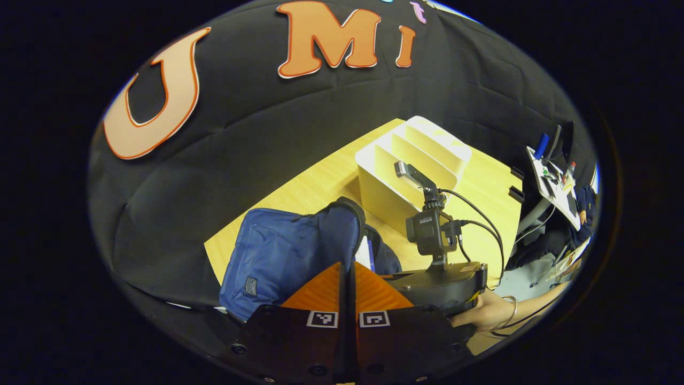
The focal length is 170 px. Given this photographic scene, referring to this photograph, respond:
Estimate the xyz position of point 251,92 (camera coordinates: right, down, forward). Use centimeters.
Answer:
(-18.3, -23.8, 25.5)

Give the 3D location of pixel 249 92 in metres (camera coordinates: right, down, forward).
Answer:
(-0.187, -0.235, 0.252)

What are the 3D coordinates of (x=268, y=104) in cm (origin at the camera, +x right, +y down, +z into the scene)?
(-16.1, -22.8, 30.7)

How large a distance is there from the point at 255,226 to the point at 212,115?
0.284 metres

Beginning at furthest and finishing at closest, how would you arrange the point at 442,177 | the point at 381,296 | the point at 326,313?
1. the point at 442,177
2. the point at 381,296
3. the point at 326,313

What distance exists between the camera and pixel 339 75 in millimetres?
373

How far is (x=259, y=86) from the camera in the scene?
0.846ft

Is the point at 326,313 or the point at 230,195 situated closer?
the point at 326,313

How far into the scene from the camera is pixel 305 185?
528mm

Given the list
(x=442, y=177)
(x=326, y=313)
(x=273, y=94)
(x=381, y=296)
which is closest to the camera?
(x=326, y=313)

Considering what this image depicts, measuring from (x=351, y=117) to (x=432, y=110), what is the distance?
0.812 meters

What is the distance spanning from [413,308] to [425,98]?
124.9 cm

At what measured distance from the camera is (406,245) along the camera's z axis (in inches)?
15.08

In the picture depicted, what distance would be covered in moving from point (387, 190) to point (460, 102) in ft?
3.653

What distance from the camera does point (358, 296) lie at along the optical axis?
8.7cm

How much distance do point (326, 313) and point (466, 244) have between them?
1.525 feet

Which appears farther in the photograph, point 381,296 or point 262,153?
point 262,153

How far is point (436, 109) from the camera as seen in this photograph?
0.947 m

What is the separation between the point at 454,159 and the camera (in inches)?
16.26

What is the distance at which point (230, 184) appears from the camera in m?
0.373

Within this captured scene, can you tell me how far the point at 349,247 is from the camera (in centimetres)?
14.6

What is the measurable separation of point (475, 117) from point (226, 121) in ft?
4.402
